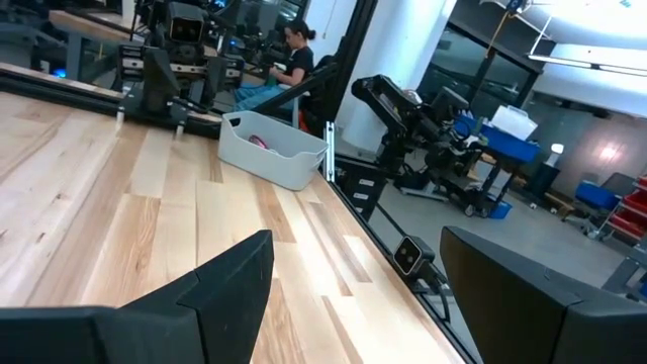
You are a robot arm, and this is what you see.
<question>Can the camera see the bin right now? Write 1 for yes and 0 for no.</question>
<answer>1</answer>
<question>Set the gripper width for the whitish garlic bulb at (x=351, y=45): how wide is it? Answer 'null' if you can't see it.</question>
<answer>null</answer>
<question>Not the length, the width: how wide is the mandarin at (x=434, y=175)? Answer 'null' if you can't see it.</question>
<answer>null</answer>
